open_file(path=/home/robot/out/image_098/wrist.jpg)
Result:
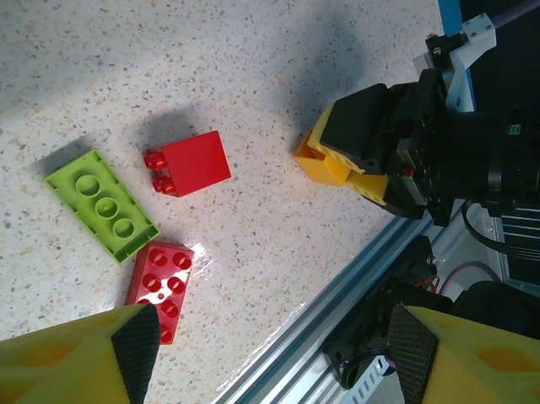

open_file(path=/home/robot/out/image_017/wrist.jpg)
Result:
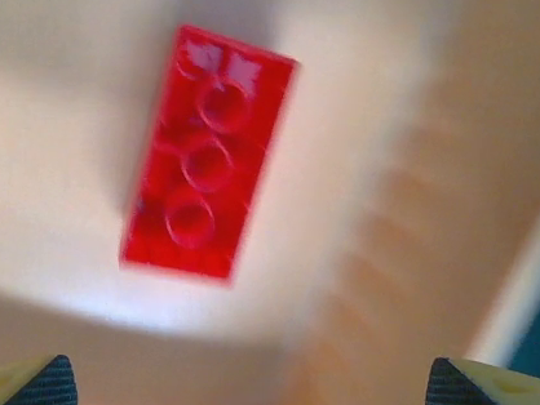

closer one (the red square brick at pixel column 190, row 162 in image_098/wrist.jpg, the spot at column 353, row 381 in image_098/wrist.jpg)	The red square brick at pixel column 190, row 162 in image_098/wrist.jpg
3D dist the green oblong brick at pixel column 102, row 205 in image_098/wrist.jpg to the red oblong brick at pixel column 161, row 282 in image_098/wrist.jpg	6 cm
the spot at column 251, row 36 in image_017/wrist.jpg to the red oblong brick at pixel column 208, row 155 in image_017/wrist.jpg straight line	4 cm
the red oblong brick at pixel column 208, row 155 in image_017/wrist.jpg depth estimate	13 cm
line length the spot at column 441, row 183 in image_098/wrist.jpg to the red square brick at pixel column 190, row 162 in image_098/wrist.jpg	16 cm
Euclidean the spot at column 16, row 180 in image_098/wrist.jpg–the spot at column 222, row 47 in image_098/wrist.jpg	16 cm
